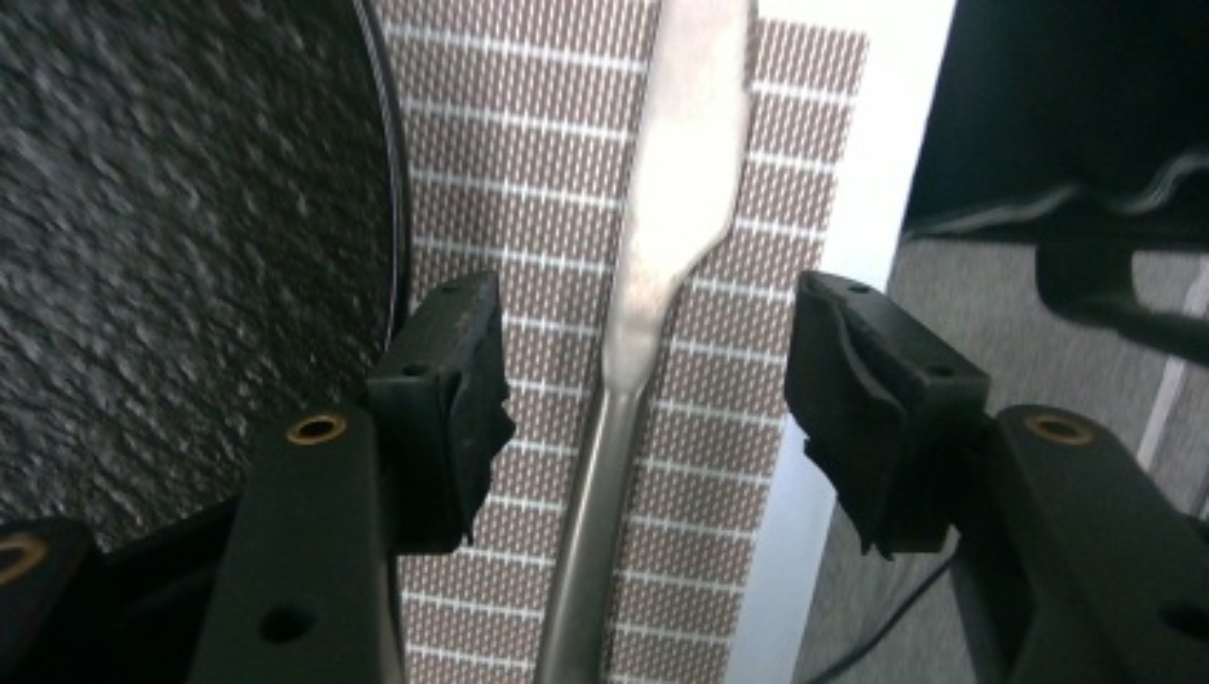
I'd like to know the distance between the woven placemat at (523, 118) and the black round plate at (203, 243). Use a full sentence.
Going straight from the woven placemat at (523, 118) to the black round plate at (203, 243) covers 64 millimeters.

